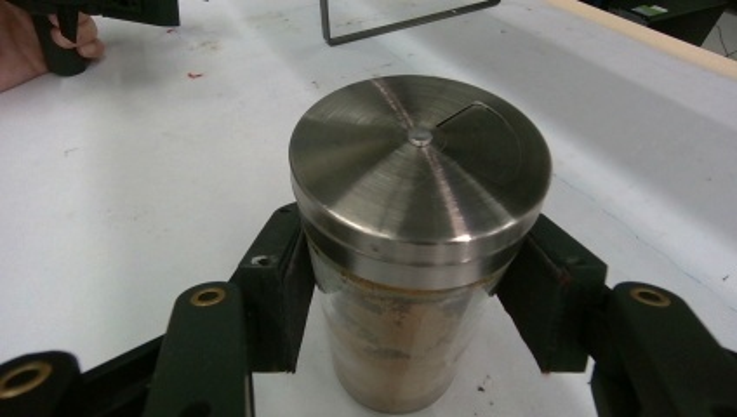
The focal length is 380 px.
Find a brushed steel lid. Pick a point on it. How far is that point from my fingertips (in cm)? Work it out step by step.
Where the fingertips would meet: at (397, 237), depth ≈ 11.2 cm
Brushed steel lid: at (421, 157), depth ≈ 5.8 cm
Ahead = object depth − fingertip depth = 5.8 − 11.2 = -5.4 cm
Right of the fingertips ≈ -0.1 cm
Down from the fingertips ≈ -1.6 cm
Total distance = √(ahead² + right² + down²) = √((-5.4)² + (-0.1)² + (-1.6)²) = 5.6 cm
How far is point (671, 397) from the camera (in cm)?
4.5
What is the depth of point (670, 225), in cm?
18.7
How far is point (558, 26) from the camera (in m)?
0.352
